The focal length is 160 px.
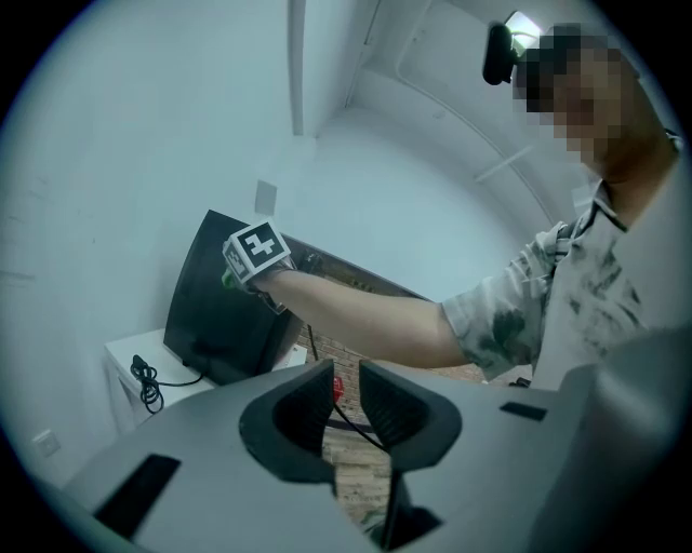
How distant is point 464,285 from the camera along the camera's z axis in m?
1.420

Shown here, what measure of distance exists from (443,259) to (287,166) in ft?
5.015

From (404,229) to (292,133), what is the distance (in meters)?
1.186

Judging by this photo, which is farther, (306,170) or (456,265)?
(456,265)

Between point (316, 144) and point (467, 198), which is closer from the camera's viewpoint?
point (316, 144)

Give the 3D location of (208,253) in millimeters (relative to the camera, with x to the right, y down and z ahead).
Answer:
(-398, -69, 389)

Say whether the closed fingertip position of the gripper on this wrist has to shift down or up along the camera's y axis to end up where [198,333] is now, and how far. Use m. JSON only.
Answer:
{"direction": "down", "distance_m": 0.111}

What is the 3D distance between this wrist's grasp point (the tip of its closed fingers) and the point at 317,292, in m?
0.138

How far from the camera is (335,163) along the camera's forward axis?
1244 millimetres

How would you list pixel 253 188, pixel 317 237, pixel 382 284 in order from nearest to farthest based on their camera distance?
pixel 253 188, pixel 317 237, pixel 382 284

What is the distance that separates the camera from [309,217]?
3.851ft

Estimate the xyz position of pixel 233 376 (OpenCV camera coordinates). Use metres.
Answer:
(-0.321, 0.284, 0.368)

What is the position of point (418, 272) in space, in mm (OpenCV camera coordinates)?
(620, -36, 1321)

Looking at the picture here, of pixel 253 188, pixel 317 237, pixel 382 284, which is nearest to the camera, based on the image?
pixel 253 188

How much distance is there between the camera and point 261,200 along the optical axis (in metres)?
0.989

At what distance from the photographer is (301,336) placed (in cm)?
124.6

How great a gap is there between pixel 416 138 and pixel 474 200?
982 mm

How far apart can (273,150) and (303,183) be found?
349mm

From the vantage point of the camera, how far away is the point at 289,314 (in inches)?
15.69

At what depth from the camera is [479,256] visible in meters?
1.489

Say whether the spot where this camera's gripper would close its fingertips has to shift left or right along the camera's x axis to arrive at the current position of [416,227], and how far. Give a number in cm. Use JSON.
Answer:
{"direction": "right", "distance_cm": 61.6}

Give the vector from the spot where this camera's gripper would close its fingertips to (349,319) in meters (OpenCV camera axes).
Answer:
(-0.003, 0.005, 0.111)

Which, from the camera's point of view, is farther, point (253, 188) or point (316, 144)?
point (316, 144)

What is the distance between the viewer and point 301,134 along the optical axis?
3.281 ft

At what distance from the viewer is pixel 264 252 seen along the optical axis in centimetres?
21.8

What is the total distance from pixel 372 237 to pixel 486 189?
189.8 centimetres

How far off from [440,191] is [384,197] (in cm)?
68.8
